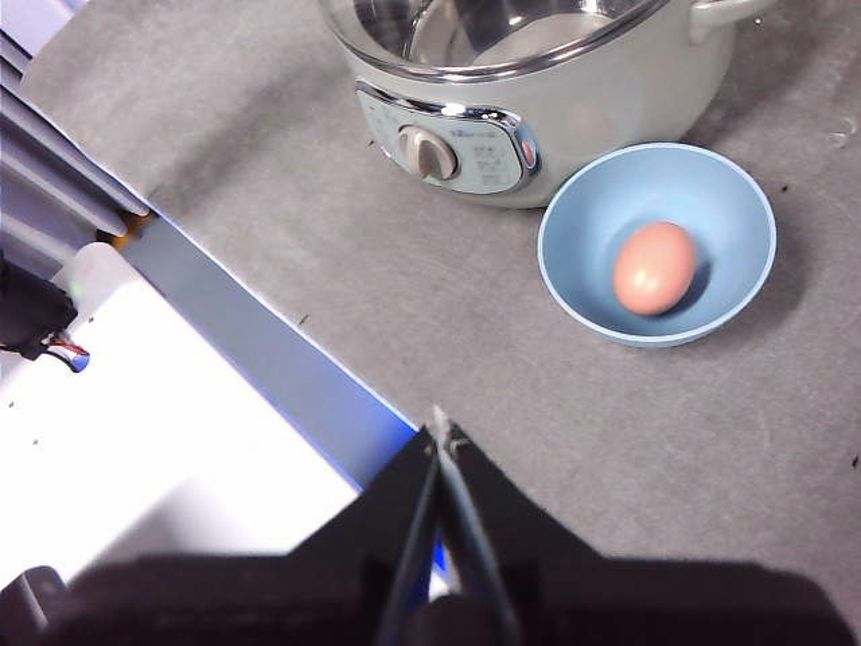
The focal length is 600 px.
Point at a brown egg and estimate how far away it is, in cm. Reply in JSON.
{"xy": [655, 267], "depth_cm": 33.6}
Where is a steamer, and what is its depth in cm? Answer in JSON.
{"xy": [565, 121], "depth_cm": 32.5}
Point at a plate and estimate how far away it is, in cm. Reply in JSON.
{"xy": [579, 229], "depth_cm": 37.4}
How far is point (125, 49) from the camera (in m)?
0.652
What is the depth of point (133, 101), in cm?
61.1
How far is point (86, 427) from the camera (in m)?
0.472
